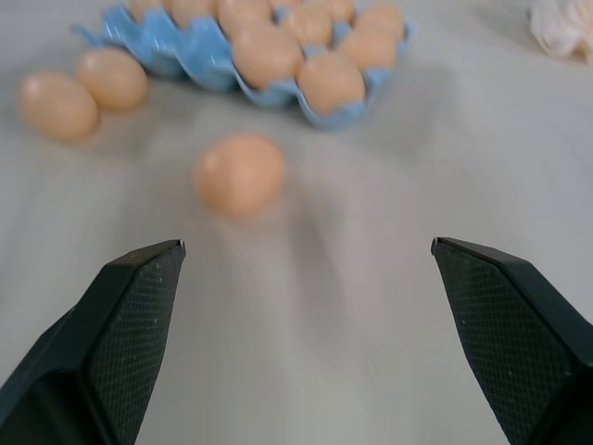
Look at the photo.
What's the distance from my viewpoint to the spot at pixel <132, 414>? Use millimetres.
Approximately 67mm
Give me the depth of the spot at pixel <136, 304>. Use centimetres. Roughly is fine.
Approximately 7cm
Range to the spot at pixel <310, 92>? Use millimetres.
Approximately 246mm
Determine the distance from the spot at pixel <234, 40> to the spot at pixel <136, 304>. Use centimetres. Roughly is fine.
Approximately 23cm
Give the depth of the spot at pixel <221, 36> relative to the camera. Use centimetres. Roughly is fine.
Approximately 29cm
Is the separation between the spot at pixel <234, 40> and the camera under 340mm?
Yep
